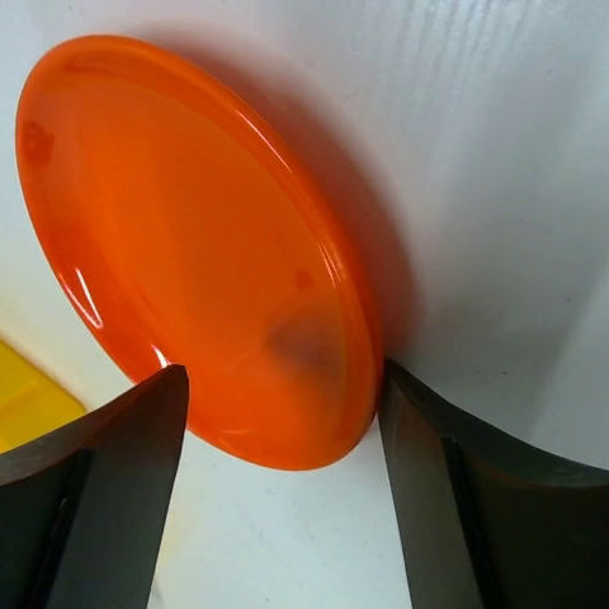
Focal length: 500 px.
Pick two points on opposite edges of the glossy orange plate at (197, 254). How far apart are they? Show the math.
True size ≈ 14.4 cm
Opposite edges: (46, 53), (351, 449)
Size in the image = √((351 − 46)² + (449 − 53)²) = 500 px
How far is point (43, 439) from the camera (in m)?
0.091
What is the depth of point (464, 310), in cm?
12.3
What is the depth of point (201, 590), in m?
0.417
